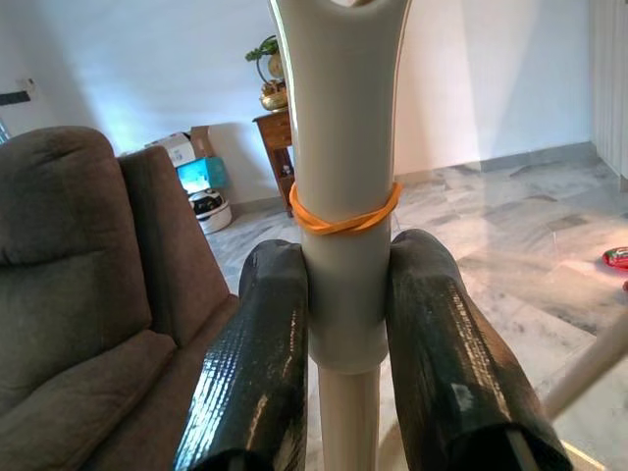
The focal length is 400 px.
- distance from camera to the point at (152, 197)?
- 30.8 in
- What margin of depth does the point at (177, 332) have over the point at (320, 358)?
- 26.8 in
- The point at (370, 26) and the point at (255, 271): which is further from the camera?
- the point at (255, 271)
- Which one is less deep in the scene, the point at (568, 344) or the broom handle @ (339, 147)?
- the broom handle @ (339, 147)
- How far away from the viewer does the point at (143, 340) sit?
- 29.2 in
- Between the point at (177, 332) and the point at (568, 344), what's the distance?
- 40.5 in
